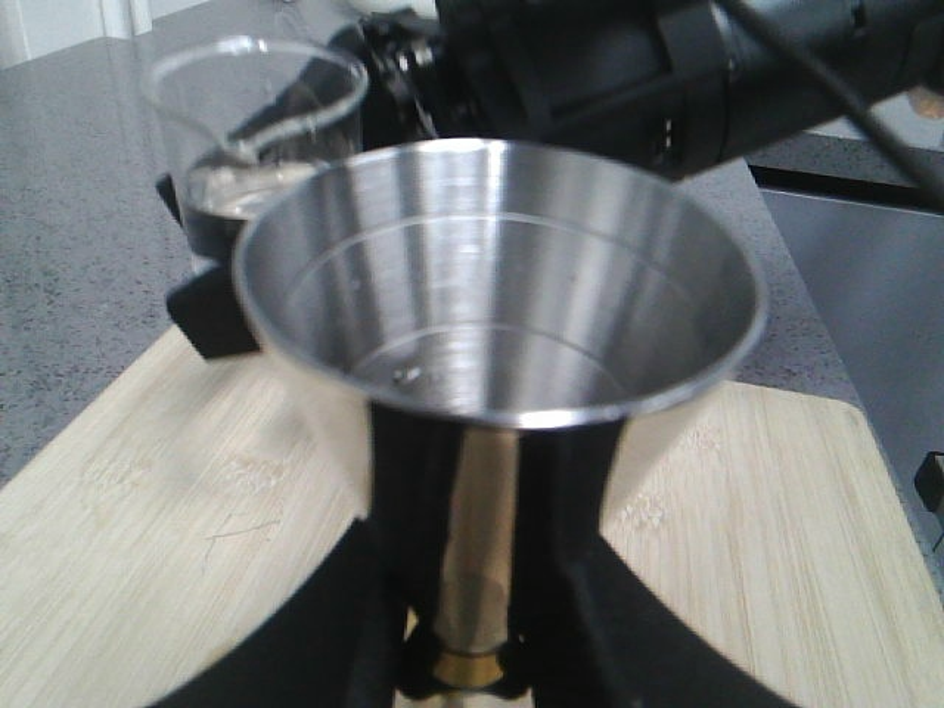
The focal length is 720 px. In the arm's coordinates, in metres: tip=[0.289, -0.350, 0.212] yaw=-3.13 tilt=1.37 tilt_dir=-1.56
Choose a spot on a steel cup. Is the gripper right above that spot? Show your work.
Steel cup: pixel (500, 279)
Going straight down, the gripper lands at: (470, 531)
Offset right in the picture ≈ 0.001 m
Offset up in the picture ≈ -0.002 m
Picture right, in the arm's axes = (cos(yaw), sin(yaw)) = (cos(-3.13), sin(-3.13)) = (-1.000, -0.012)
Picture up, in the arm's axes = (-sin(yaw), cos(yaw)) = (0.012, -1.000)
Move = offset right × picture right + offset up × picture up = 0.001 × (-1.000, -0.012) + (-0.002) × (0.012, -1.000) = (-0.001, 0.002) m
Goal = tip + move = (0.289, -0.350) + (-0.001, 0.002) = (0.288, -0.348) m
Length of the move = √((-0.001)² + 0.002²) = 0.002 m
Lined up (within 0.02 m)? 0.002 < 0.02, so yes
